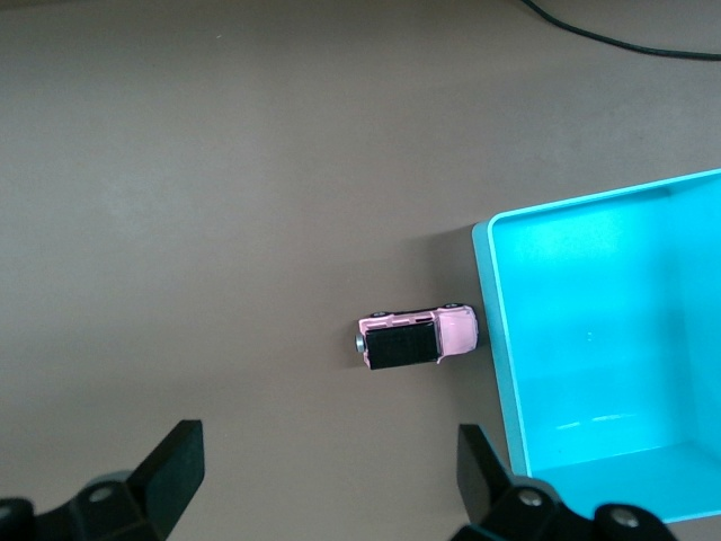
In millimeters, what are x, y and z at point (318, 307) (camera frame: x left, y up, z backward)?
(51, -39, -493)

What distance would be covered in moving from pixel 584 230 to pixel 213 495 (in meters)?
0.528

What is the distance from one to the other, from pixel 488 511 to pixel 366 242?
1.279 feet

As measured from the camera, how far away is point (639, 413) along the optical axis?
504 millimetres

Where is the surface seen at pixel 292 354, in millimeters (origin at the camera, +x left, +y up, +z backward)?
(81, -94, -498)

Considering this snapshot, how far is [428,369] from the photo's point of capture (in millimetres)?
501

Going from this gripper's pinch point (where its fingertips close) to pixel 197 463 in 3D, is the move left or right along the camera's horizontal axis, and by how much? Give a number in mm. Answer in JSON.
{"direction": "left", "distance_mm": 45}

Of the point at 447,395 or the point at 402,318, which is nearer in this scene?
the point at 402,318

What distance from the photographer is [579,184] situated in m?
0.477

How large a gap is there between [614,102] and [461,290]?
262 mm

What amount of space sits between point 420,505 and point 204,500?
0.259m

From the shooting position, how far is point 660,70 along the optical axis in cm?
46.5

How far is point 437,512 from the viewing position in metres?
0.519

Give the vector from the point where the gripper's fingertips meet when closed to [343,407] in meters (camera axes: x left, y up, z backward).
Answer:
(0.013, -0.097, -0.341)

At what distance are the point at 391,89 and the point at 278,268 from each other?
0.755 feet

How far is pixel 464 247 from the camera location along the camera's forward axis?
0.486 meters

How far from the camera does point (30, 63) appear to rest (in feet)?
1.520

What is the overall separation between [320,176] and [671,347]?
0.445 m

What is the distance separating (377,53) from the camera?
1.518 ft

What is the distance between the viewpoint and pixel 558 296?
1.610ft

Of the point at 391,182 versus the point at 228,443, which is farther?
the point at 228,443

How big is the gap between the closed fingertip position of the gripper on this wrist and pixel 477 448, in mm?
57

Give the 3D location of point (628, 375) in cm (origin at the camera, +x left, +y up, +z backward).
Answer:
(-30.6, -12.0, -50.0)

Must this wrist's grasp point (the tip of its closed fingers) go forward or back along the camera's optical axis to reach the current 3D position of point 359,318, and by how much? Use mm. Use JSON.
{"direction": "forward", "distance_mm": 331}

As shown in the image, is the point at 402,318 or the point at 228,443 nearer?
the point at 402,318
